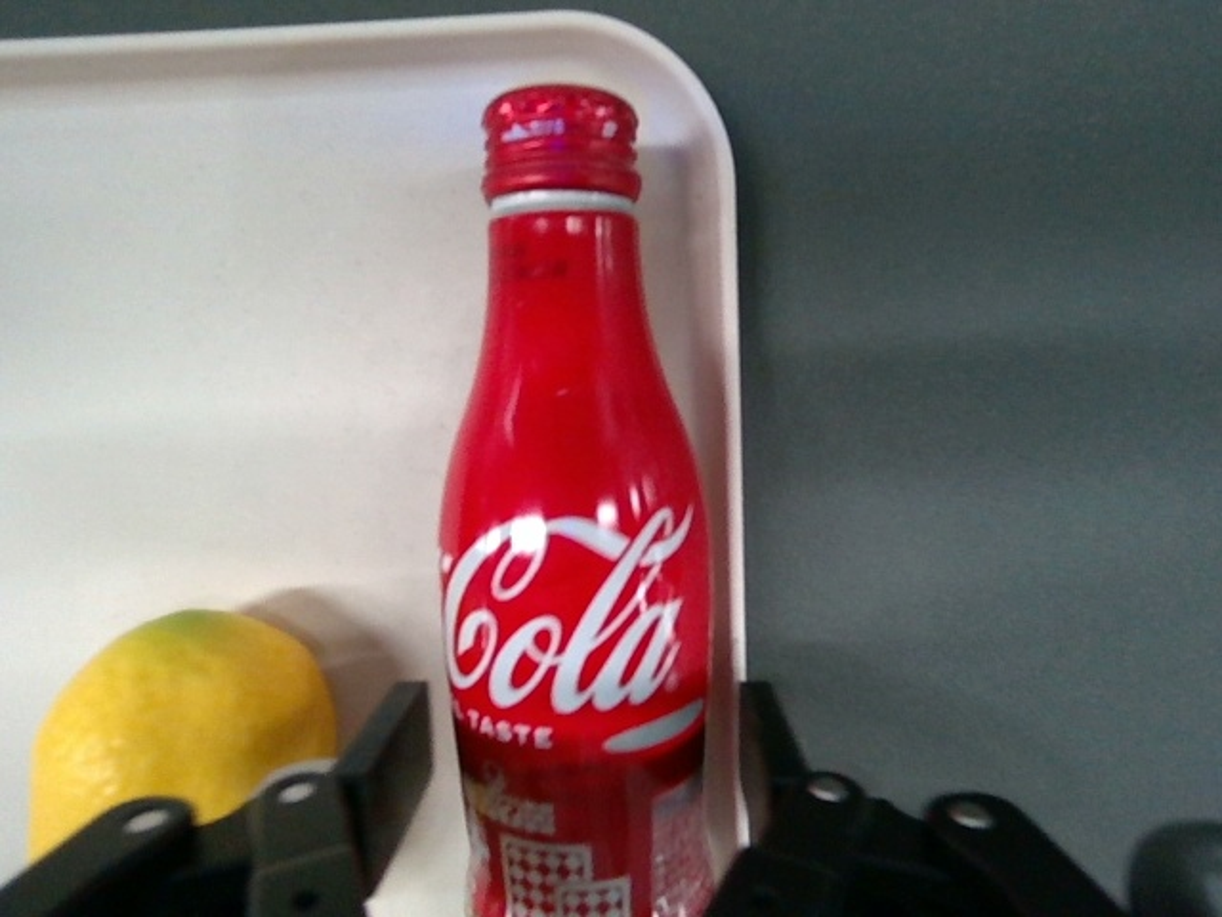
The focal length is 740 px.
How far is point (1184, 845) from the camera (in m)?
0.183
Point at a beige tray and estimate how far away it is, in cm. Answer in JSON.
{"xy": [231, 287], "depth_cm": 16.6}
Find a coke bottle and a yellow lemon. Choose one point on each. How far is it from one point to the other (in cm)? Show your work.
Coke bottle: at (575, 480), depth ~ 12.1 cm
Yellow lemon: at (174, 726), depth ~ 12.9 cm
Offset in the image plane ~ 8.4 cm
Depth offset = 12.9 - 12.1 = 0.8 cm
Distance = sqrt(offset in the image plane**2 + depth offset**2) = sqrt(8.4**2 + 0.8**2) = 8.4 cm
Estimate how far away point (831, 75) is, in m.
0.160
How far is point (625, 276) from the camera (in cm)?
12.9
